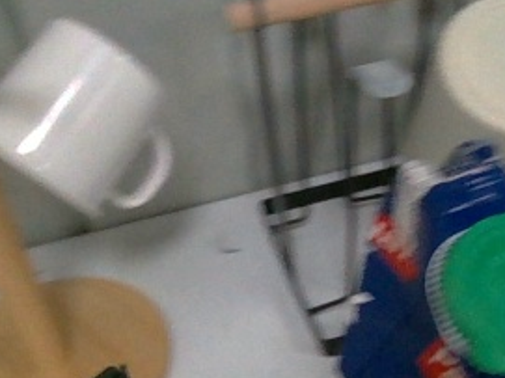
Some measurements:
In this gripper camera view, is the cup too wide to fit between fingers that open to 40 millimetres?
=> Yes.
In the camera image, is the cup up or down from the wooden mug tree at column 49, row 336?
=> up
